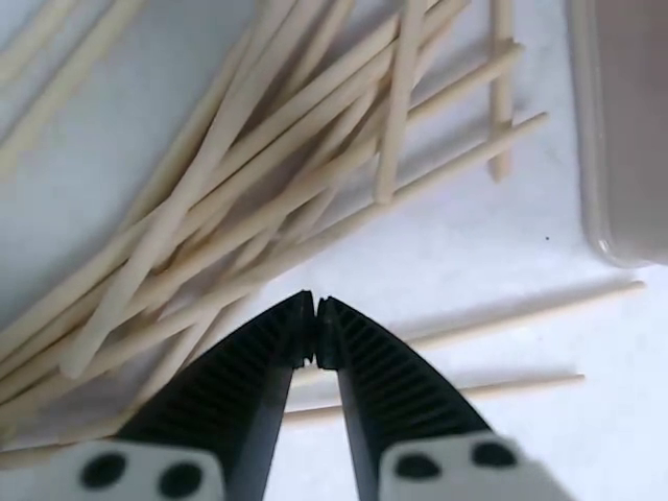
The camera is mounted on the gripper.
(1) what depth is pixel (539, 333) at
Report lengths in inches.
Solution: 6.6
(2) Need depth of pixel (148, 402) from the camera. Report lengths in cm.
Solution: 9.2
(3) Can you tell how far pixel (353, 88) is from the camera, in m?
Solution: 0.134
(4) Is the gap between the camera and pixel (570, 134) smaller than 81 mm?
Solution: No.
